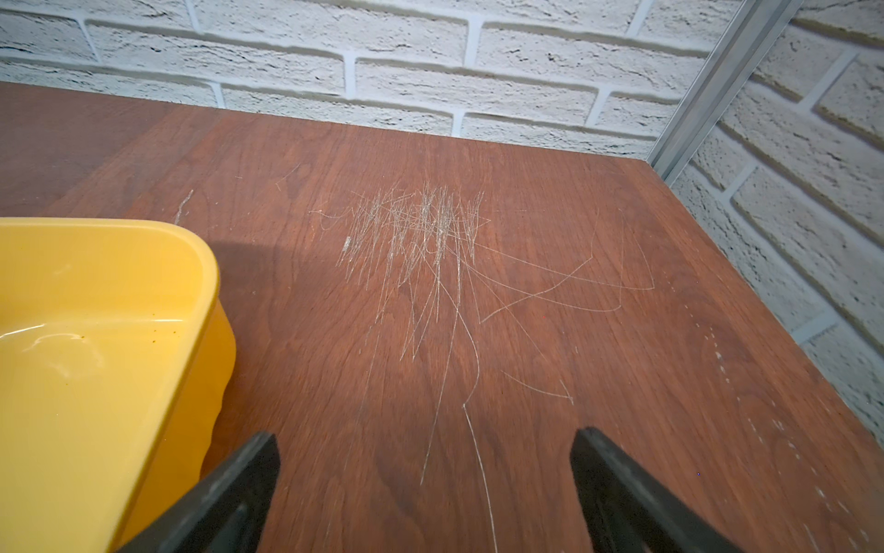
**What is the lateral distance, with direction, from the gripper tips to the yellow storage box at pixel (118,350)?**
Left 17.0 centimetres.

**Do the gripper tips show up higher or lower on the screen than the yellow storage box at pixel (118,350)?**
Lower.

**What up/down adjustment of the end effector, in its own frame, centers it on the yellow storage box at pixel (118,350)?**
Down 2.4 centimetres.

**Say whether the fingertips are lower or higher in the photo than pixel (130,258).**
Lower.

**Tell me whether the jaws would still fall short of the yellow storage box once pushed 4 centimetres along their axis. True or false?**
True.

